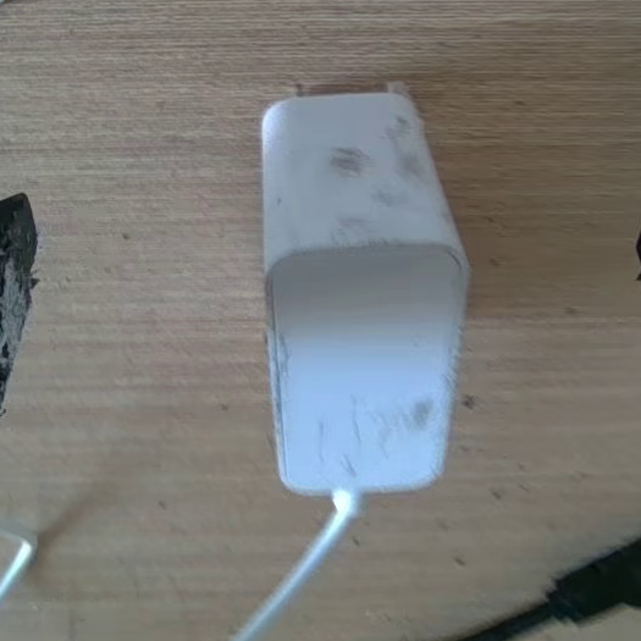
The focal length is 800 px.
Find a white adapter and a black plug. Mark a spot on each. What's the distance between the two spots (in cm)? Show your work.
White adapter: at (365, 344), depth ≈ 11.6 cm
Black plug: at (633, 569), depth ≈ 18.9 cm
Gap in the image plane ≈ 9.6 cm
Depth gap = 18.9 - 11.6 = 7.3 cm
Distance = √(gap in the image plane² + depth gap²) = √(9.6² + 7.3²) = 12.1 cm
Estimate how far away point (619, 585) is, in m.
0.189
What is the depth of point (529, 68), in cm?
15.6
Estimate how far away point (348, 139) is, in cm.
12.8
